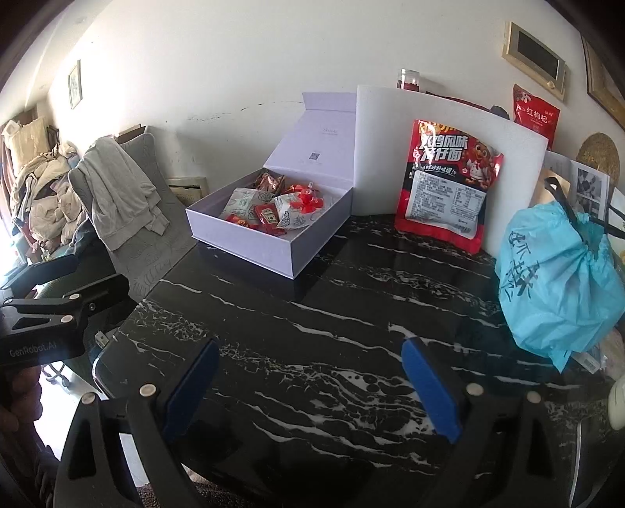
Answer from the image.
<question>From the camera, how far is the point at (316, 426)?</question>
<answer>Approximately 18.1 centimeters.</answer>
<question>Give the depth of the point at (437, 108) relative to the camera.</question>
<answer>About 28.4 centimeters.</answer>
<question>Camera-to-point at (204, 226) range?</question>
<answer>Somewhere near 35.7 centimeters.</answer>
